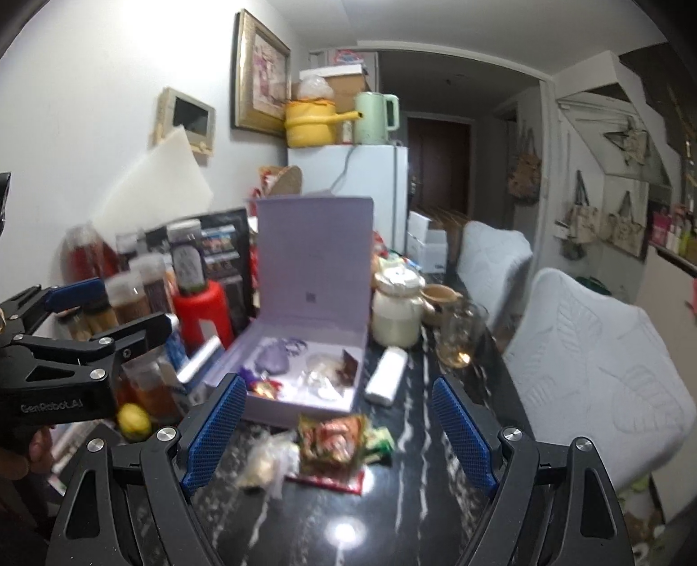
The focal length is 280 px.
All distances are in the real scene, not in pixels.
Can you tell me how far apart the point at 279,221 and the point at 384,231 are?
29.09 inches

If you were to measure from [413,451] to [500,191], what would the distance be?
3.32 meters

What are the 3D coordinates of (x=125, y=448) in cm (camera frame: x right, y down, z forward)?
(-7.3, 5.3, 5.6)

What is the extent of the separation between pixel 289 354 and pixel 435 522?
0.39 m

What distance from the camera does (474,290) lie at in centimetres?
81.8

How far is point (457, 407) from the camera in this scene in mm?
91

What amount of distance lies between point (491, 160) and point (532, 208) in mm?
1479

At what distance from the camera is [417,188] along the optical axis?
3.75 metres

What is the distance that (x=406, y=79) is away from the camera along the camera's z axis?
2036 mm

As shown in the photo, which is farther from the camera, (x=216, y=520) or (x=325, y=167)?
(x=325, y=167)

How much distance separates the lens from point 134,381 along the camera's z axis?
0.29 metres

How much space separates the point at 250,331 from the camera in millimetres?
501

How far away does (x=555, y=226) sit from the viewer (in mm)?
1565

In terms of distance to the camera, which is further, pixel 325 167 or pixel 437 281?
pixel 325 167

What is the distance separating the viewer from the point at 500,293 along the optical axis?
2.039 ft

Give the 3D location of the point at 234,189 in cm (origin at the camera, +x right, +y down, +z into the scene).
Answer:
(-38.9, -32.8, 86.1)

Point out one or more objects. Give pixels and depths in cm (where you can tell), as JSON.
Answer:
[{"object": "white bar", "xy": [387, 375], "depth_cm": 43.9}, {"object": "purple pouch", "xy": [274, 357], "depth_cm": 46.4}, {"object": "glass", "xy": [462, 339]}, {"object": "open lilac box", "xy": [351, 400]}, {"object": "clear bag", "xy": [267, 461]}, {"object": "white ceramic pot", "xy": [397, 308], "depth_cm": 49.2}]

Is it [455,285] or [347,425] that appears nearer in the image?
[347,425]
